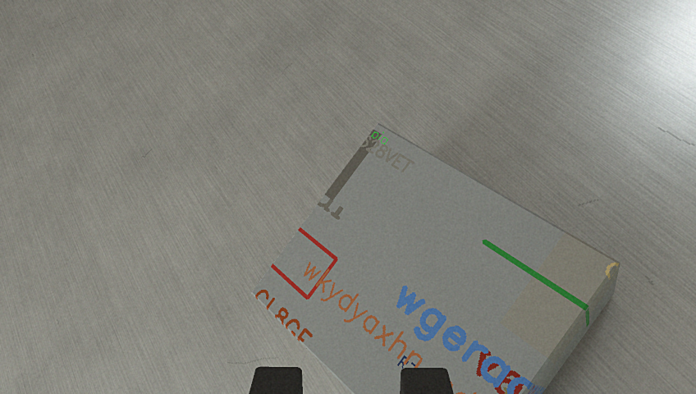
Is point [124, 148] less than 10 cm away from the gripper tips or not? no
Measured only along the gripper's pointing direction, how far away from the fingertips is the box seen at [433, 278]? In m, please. 0.071 m along the approach axis.
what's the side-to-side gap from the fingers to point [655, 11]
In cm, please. 13.6 cm to the right or so.
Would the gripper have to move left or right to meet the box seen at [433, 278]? Right, as far as I can tell.
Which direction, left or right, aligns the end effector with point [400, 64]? right
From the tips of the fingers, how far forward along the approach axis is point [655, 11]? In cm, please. That'd be 16.2 cm.
